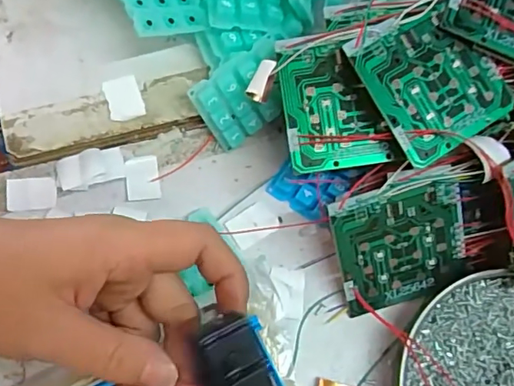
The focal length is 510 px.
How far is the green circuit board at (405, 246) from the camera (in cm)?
28.7
